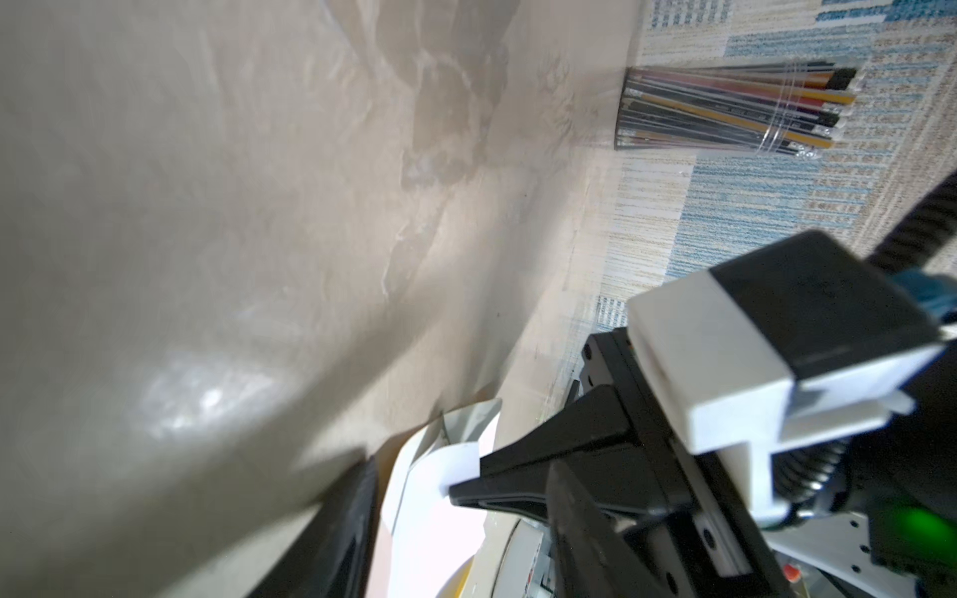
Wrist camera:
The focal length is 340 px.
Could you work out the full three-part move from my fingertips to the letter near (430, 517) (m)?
The TCP reaches the letter near (430, 517) after a tool-frame translation of 0.011 metres to the left, 0.050 metres down and 0.021 metres forward.

